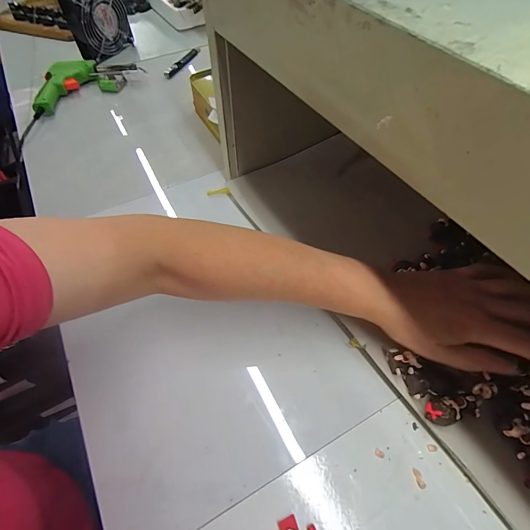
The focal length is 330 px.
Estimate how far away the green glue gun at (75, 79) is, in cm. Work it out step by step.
Endpoints: (31, 108), (144, 69)
Physical size ≈ 23.8 cm
Apparent size = sqrt((144 - 31)^2 + (108 - 69)^2) = 120 px
Depth = focal length * physical size / apparent size = 330 * 23.8 / 120 = 65.5 cm
